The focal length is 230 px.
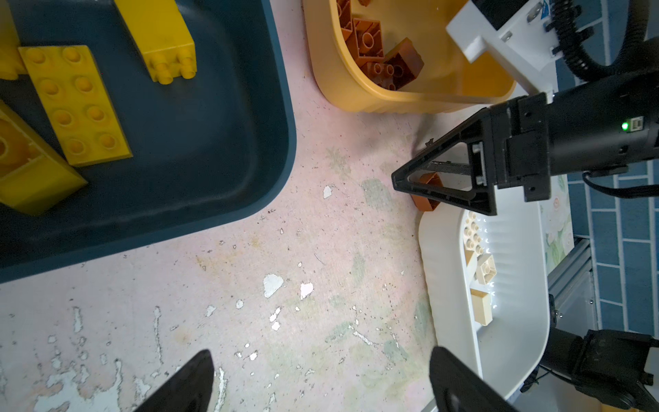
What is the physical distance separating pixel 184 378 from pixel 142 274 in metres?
0.13

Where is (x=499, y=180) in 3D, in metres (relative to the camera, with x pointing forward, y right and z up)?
(0.151, 0.116, 0.025)

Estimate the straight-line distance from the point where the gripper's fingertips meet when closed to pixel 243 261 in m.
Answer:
0.13

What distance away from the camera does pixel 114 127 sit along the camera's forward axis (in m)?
0.15

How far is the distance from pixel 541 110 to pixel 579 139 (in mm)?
28

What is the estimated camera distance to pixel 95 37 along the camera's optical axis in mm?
152

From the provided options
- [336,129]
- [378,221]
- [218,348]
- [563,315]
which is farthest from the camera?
[563,315]

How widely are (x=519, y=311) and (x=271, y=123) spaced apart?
423mm

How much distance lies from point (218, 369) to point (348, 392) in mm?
146

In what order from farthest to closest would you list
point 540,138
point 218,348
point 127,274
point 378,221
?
point 378,221
point 218,348
point 127,274
point 540,138

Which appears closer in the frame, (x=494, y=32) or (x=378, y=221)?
(x=494, y=32)

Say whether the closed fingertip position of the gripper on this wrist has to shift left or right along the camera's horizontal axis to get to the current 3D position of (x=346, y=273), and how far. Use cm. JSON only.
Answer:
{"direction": "right", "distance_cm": 2.7}

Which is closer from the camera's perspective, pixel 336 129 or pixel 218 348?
pixel 218 348

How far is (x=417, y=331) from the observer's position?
30.2cm

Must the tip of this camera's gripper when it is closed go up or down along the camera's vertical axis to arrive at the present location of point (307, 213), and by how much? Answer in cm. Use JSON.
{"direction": "up", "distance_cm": 5.7}

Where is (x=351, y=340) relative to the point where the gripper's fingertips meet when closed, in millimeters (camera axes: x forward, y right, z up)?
(163, 34, -73)

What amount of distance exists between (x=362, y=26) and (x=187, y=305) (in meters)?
0.28

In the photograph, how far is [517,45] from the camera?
152mm

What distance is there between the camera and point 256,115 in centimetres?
18.9

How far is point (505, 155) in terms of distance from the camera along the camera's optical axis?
14.9cm

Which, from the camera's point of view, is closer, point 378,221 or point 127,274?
point 127,274

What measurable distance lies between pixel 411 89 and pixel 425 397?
0.38m

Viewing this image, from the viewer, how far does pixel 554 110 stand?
0.486 feet

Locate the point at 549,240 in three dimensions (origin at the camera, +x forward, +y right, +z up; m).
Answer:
(0.462, 0.456, -0.035)

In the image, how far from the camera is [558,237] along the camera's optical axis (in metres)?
0.48

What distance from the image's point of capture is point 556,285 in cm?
46.6

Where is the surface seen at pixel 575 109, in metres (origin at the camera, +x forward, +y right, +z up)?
(0.142, 0.155, 0.064)
